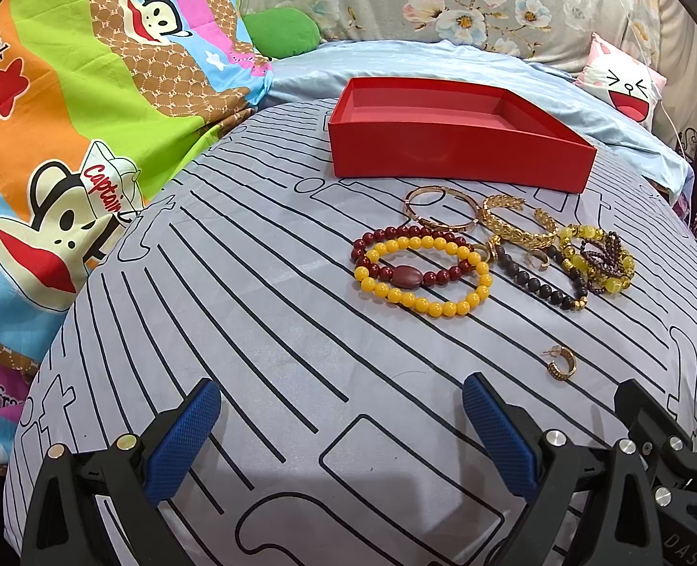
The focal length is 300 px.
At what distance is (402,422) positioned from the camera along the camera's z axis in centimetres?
11.2

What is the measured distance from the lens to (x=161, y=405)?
11.9 cm

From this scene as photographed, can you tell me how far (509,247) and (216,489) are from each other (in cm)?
21.3

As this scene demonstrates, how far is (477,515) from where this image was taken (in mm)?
80

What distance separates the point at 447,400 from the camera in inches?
4.58

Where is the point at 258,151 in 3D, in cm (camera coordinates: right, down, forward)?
(-10.1, -14.9, 30.1)

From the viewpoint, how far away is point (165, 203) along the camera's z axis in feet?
0.814

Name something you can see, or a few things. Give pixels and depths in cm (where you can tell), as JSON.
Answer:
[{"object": "thin gold bangle", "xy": [440, 206]}, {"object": "gold leaf cuff", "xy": [518, 221], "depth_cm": 19.4}, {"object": "striped bedspread", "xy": [266, 325], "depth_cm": 15.0}, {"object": "red box", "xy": [460, 136], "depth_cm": 19.8}, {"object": "dark red bead bracelet", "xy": [406, 255]}, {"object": "yellow bead bracelet", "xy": [421, 305]}]

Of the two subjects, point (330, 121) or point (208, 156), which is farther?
point (208, 156)

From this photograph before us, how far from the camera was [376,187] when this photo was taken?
228 mm

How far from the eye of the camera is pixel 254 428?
0.113 m

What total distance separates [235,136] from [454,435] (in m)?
0.421

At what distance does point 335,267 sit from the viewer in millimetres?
174

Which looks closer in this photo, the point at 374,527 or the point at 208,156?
the point at 374,527

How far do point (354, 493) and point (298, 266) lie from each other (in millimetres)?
128

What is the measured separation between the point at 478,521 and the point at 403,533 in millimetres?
30

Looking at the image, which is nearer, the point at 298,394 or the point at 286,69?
the point at 298,394

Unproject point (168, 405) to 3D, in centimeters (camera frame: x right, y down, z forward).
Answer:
(-8.9, 6.1, 11.9)
